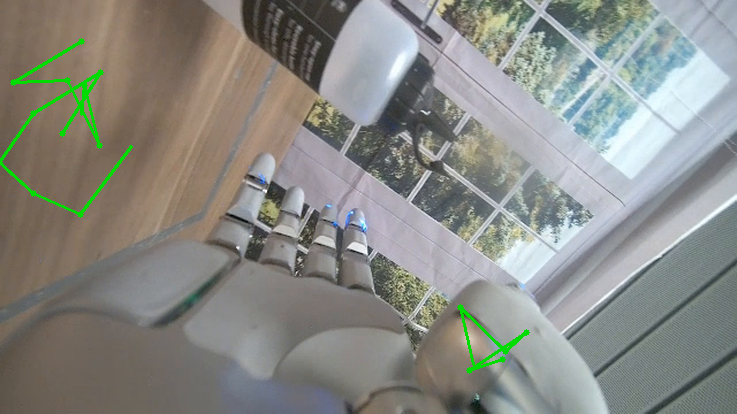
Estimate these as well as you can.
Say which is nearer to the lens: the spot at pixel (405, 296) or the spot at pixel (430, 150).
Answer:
the spot at pixel (430, 150)
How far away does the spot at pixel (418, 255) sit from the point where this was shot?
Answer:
0.701 m
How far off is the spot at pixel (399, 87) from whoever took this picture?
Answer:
0.140 m
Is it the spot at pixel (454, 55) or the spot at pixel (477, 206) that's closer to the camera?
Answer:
the spot at pixel (454, 55)
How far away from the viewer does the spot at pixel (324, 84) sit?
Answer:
0.141 m
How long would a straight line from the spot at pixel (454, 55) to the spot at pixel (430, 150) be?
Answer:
0.185 m
